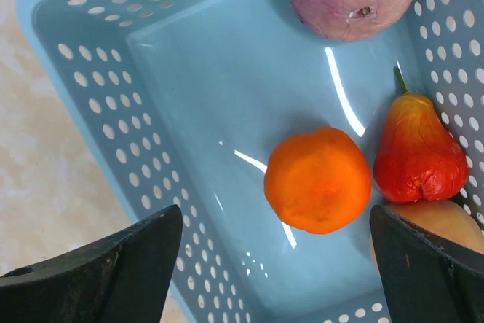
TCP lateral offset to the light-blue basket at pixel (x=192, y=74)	0.063 metres to the left
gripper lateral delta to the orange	0.025 metres to the right
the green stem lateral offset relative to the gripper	0.088 metres to the right
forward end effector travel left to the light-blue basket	0.120 metres
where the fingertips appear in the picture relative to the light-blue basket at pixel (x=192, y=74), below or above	below
